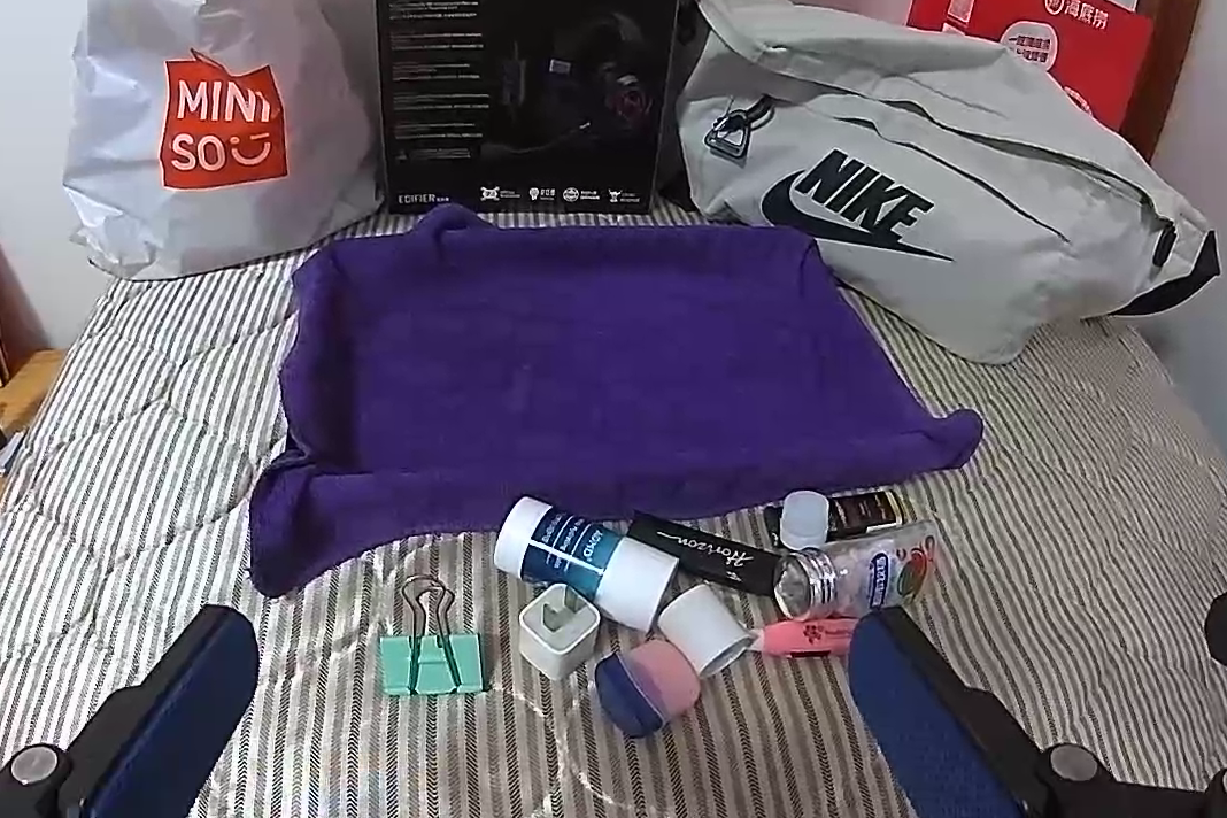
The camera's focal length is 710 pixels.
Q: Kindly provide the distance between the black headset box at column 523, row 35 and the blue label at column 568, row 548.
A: roughly 34.9 cm
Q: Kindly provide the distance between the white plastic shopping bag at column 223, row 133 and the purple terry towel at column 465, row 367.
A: roughly 21.5 cm
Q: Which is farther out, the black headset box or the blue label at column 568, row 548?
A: the black headset box
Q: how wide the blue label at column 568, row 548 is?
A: roughly 3.3 cm
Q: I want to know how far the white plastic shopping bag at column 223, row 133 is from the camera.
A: roughly 38.1 cm
